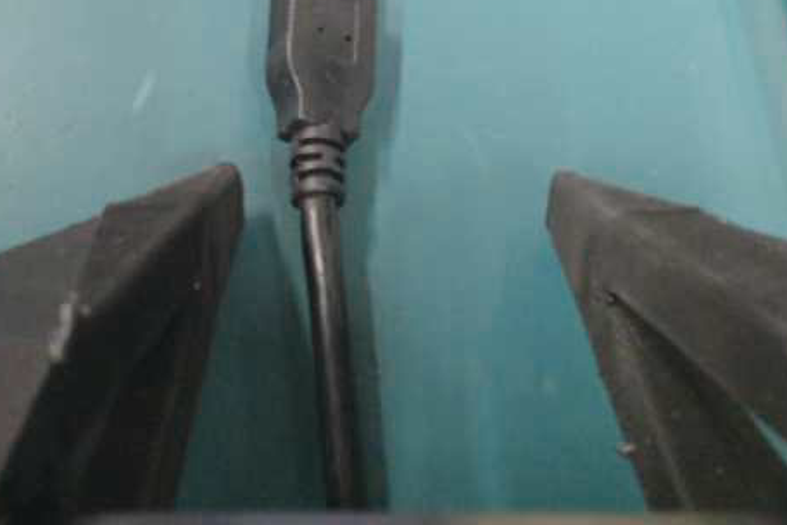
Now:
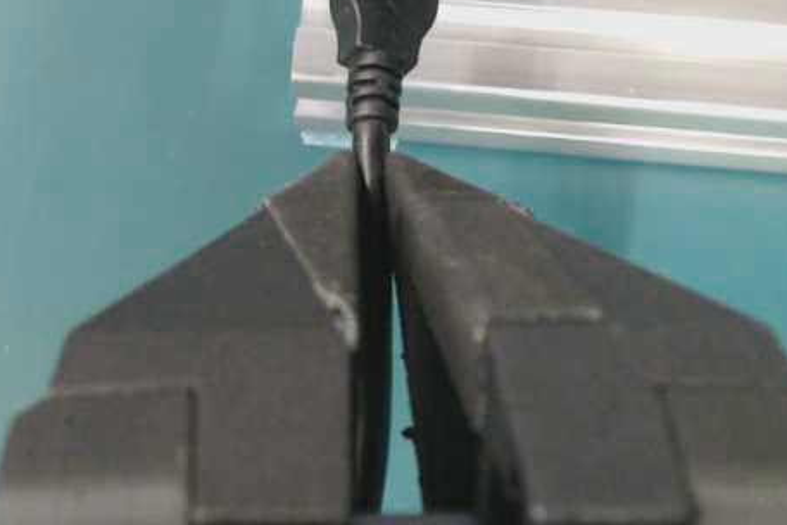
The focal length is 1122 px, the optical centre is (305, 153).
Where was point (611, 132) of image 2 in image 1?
out of view
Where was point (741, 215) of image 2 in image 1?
out of view
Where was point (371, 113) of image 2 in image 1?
moved
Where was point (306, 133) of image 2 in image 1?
out of view
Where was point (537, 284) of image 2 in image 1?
on the gripper
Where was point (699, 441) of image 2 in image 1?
out of view
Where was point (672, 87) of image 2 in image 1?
out of view
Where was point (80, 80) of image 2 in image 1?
out of view
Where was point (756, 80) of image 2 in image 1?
out of view
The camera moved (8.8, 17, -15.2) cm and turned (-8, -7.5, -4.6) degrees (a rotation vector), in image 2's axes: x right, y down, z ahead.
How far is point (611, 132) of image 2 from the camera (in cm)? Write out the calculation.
In image 1: out of view, so can't triangulate
Estimated depth ≈ 22.6 cm
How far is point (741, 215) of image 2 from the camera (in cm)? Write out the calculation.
In image 1: out of view, so can't triangulate
Estimated depth ≈ 23.5 cm
